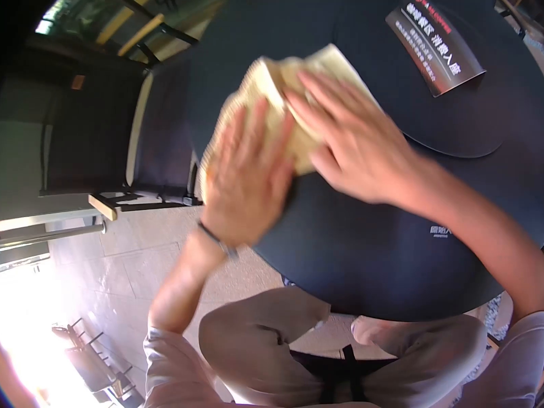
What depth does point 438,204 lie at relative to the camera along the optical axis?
0.14 metres

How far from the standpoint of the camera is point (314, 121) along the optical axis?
0.21 m

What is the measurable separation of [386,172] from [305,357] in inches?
25.50

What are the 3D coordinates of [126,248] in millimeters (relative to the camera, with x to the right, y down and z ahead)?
(-887, 255, 1016)

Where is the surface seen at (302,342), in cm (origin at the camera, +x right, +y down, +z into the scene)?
(11.0, 56.4, 70.6)

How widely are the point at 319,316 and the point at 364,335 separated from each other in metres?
0.17

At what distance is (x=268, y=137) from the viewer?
0.23 m

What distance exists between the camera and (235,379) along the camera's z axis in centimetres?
24.9

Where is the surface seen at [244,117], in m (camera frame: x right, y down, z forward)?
(-0.037, -0.108, 0.246)

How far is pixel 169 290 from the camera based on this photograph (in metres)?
0.23

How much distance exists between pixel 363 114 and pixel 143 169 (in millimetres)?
645

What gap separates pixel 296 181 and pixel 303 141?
0.158 ft

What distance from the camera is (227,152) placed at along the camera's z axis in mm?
243

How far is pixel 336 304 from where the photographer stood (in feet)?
0.82

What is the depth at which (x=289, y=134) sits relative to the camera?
0.770ft

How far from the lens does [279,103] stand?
0.23 metres
